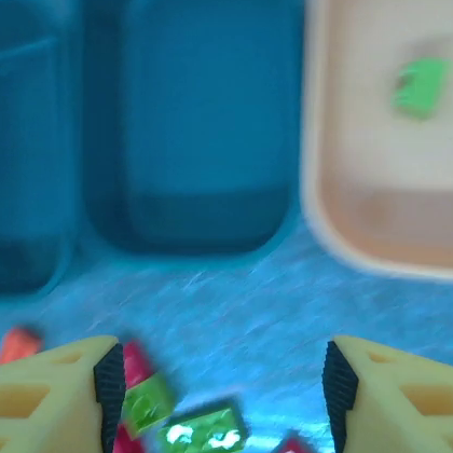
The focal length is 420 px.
To slide the red lego at pixel <137, 367> away from the centre of the photo, which side of it should I push, left or right? Right
Suppose the green brick at pixel <149, 403> moved straight down the image without any sideways drift. Would it end up in the right half of the frame? No
